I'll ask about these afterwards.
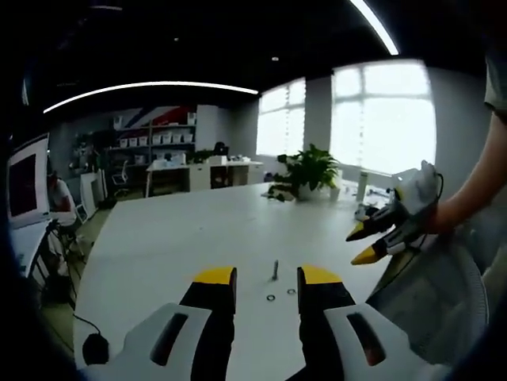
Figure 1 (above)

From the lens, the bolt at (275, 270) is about 1.2 feet away.
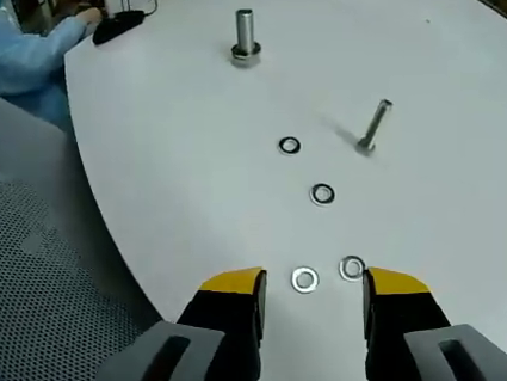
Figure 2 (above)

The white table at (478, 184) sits 0.6 feet from the camera.
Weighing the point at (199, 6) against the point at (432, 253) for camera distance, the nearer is the point at (432, 253).
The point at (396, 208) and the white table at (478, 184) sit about 0.3 feet from each other.
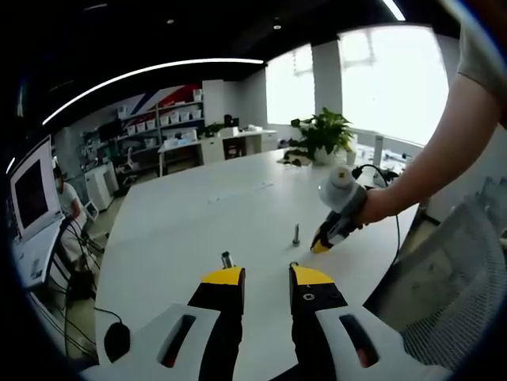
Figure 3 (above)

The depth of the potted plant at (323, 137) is 3.0 feet.
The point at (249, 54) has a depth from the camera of 11.7 feet.
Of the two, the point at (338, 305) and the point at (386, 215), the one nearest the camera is the point at (338, 305).
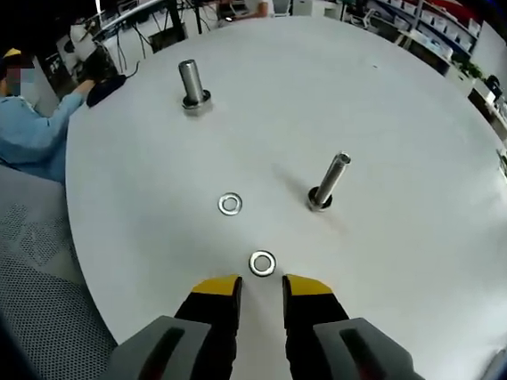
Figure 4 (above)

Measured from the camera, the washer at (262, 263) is 0.4 feet away.
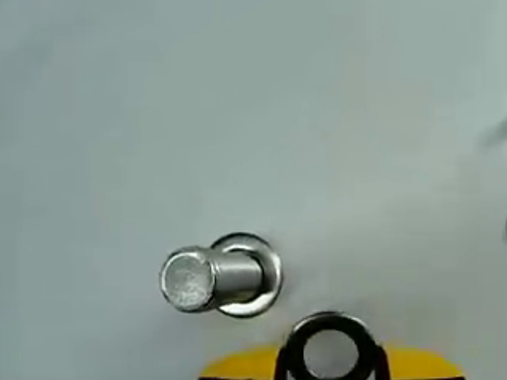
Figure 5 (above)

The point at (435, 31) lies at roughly 0.5 feet from the camera.
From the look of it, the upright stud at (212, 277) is 0.3 feet from the camera.
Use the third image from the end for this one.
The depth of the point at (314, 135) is 3.1 feet.
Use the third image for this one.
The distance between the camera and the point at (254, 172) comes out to 3.1 feet.
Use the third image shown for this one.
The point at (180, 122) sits 14.9 feet from the camera.
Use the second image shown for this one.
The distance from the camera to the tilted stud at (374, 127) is 0.6 feet.
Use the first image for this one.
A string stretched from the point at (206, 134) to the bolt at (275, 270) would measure 18.4 feet.
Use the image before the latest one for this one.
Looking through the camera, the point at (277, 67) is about 0.8 feet away.
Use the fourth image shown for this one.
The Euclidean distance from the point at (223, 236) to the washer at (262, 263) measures 0.1 feet.
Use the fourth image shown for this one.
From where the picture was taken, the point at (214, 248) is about 0.4 feet away.
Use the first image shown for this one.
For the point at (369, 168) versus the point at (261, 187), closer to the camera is the point at (261, 187).
